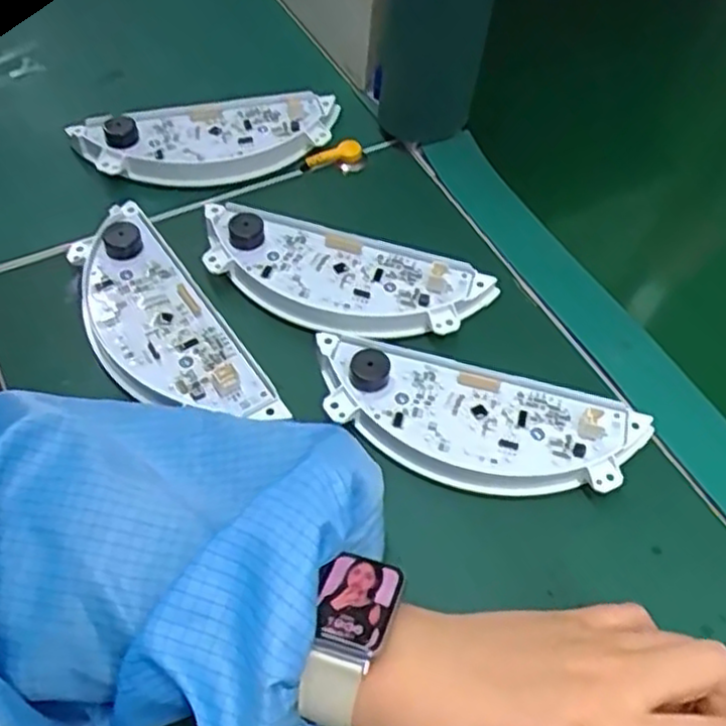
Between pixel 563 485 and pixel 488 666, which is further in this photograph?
pixel 563 485

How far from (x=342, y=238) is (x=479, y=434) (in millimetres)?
154

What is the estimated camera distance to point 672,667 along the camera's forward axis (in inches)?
10.26

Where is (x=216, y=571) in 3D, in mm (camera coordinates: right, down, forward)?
(-52, 74, 269)

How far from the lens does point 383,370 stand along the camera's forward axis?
39.9 cm

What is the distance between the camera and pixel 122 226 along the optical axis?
0.443m

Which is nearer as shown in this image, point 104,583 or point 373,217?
point 104,583

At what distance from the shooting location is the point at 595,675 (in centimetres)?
26.0

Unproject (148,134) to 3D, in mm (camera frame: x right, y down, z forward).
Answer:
(-148, -158, 519)

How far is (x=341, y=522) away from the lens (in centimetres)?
27.9

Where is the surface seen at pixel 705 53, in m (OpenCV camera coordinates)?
(0.383, -0.346, 0.842)

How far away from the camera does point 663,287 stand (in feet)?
3.091

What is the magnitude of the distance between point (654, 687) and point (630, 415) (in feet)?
0.561

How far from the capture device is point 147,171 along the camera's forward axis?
504 millimetres

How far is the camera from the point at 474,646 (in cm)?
27.8

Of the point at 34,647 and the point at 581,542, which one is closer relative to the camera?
the point at 34,647

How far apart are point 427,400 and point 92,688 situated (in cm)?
20.5

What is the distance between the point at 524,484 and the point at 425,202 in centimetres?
24.6

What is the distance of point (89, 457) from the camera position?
1.041 ft

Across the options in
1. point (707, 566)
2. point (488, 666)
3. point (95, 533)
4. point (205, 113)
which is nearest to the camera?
point (488, 666)

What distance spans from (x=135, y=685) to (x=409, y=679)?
9.8 cm

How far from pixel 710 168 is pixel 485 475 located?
2.316 ft

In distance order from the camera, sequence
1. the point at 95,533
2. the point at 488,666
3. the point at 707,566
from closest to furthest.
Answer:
1. the point at 488,666
2. the point at 95,533
3. the point at 707,566
